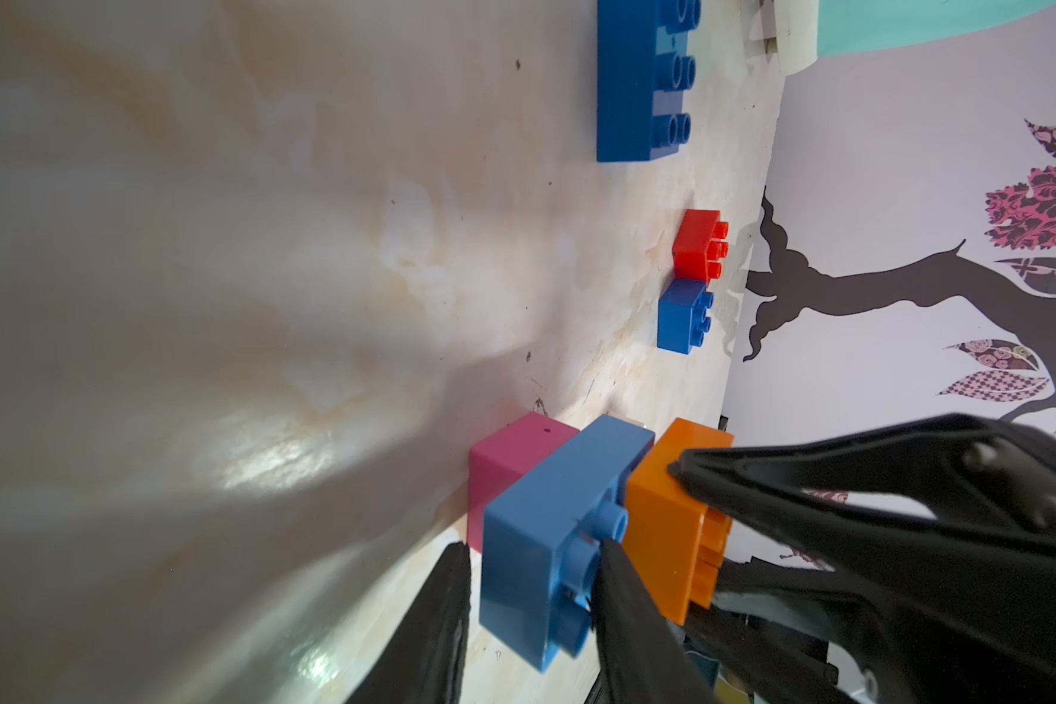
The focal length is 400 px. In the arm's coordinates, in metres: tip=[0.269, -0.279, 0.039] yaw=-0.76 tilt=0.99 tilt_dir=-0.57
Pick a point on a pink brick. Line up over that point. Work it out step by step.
Pink brick: at (509, 460)
Going straight down, the gripper lands at: (526, 566)
Offset right in the image: about 0.012 m, ignoring height (the point only appears left of the landing spot because of the viewpoint)
Offset up in the image: about 0.016 m
Image right, in the arm's axes = (cos(yaw), sin(yaw)) = (cos(-0.76), sin(-0.76)) = (0.725, -0.689)
Image up, in the arm's axes = (-sin(yaw), cos(yaw)) = (0.689, 0.725)
Move = offset right * image right + offset up * image up = 0.012 * (0.725, -0.689) + 0.016 * (0.689, 0.725) = (0.020, 0.003) m
Target = tip + move = (0.269, -0.279) + (0.020, 0.003) = (0.289, -0.276) m
Distance to move = sqrt(0.020^2 + 0.003^2) = 0.02022 m
Lined up to begin with (within 0.02 m)? 0.02022 >= 0.02, so no
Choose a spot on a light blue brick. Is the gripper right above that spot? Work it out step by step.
Light blue brick: at (545, 540)
Going straight down, the gripper lands at: (526, 566)
Offset right in the image: about -0.007 m, ignoring height (the point only appears right of the landing spot because of the viewpoint)
Offset up in the image: about 0.017 m
Image right, in the arm's axes = (cos(yaw), sin(yaw)) = (cos(-0.76), sin(-0.76)) = (0.725, -0.689)
Image up, in the arm's axes = (-sin(yaw), cos(yaw)) = (0.689, 0.725)
Move = offset right * image right + offset up * image up = -0.007 * (0.725, -0.689) + 0.017 * (0.689, 0.725) = (0.007, 0.017) m
Target = tip + move = (0.269, -0.279) + (0.007, 0.017) = (0.276, -0.262) m
Distance to move = sqrt(0.007^2 + 0.017^2) = 0.018 m
Lined up (within 0.02 m)? 0.018 < 0.02, so yes
